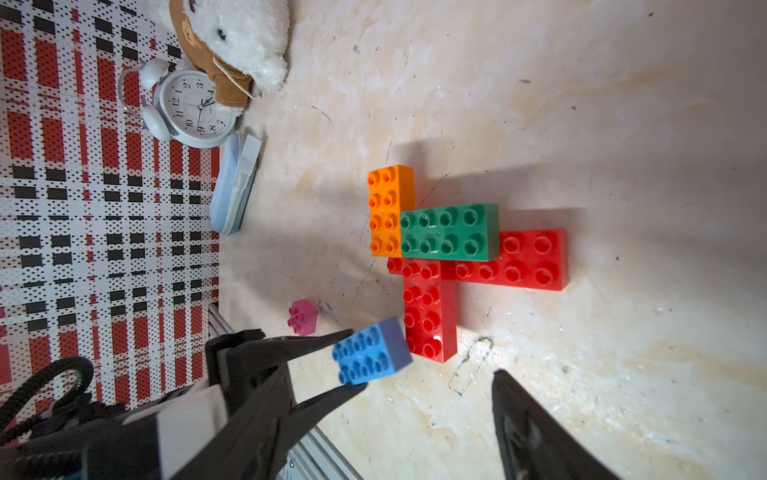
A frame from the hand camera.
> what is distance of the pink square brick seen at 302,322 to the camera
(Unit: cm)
33.2 centimeters
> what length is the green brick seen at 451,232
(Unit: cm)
6.2 centimeters
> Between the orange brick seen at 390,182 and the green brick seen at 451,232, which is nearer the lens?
The green brick
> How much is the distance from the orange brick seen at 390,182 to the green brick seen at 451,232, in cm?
6.0 centimeters
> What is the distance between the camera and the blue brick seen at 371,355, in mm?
185 millimeters
